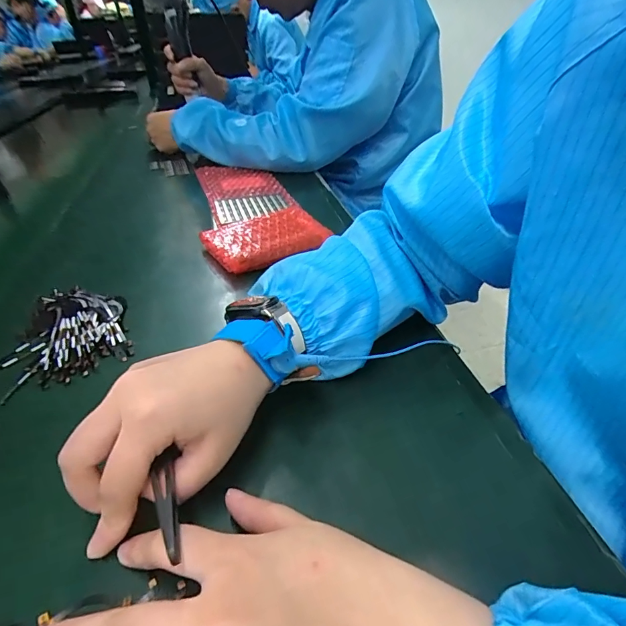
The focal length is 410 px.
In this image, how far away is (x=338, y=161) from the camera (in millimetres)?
759

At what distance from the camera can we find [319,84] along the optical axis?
632 millimetres

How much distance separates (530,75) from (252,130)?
530 millimetres

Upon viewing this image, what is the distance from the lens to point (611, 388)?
0.22m

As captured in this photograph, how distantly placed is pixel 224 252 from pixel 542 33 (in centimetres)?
31.7

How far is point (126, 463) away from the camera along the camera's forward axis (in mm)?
193

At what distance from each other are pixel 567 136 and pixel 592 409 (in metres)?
0.15

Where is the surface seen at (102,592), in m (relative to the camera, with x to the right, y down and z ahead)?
(-0.098, 0.130, 0.189)

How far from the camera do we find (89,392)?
0.29 metres

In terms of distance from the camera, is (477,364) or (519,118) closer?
(519,118)

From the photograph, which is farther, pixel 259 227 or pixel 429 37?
pixel 429 37

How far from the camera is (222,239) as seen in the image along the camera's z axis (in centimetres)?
44.7

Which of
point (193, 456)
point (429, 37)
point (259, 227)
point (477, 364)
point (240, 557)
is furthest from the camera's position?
point (477, 364)

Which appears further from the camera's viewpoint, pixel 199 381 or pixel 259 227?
pixel 259 227

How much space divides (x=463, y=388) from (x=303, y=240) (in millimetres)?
242

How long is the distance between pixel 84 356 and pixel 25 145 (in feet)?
3.80

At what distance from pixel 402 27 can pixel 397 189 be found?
0.45 m

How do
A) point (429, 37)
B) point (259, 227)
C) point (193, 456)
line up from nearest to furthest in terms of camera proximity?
point (193, 456) → point (259, 227) → point (429, 37)

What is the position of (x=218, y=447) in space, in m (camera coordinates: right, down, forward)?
(-0.050, 0.070, 0.212)

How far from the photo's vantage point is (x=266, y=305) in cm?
25.5

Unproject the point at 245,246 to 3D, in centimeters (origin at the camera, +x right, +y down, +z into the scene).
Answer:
(-7.2, -7.1, 43.5)

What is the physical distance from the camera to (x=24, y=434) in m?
0.26

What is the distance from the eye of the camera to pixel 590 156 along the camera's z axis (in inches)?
7.45
